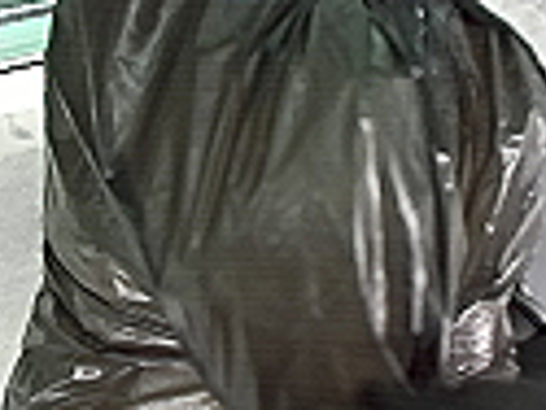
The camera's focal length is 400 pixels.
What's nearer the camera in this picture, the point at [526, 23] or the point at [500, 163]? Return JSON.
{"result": "point at [500, 163]"}

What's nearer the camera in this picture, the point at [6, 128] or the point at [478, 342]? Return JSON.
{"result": "point at [478, 342]"}

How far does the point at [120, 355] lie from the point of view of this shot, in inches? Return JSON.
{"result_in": 5.7}

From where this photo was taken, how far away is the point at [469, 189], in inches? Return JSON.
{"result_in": 5.5}

